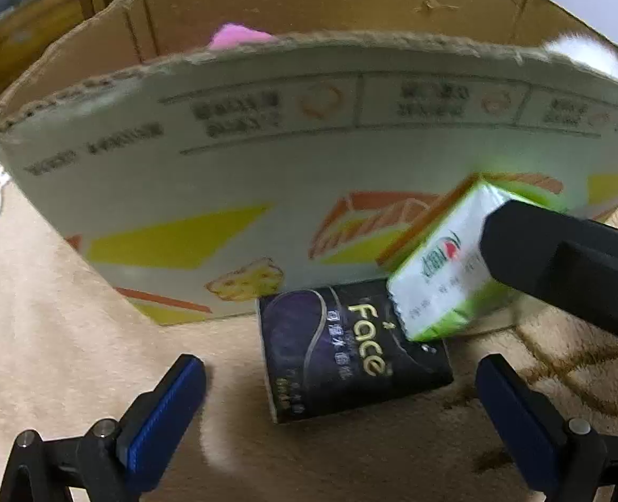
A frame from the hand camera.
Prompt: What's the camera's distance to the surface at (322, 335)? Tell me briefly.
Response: Close to 0.109 m.

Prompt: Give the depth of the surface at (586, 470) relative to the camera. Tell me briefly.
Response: Looks like 0.040 m.

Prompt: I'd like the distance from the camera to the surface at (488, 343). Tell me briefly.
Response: About 0.125 m from the camera.

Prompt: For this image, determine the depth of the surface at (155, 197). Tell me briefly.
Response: Close to 0.069 m.

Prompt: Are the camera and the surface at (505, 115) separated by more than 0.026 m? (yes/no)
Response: Yes.

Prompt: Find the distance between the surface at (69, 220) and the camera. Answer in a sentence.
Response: It's 0.067 m away.

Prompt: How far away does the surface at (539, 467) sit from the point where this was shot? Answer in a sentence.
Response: It's about 0.053 m away.

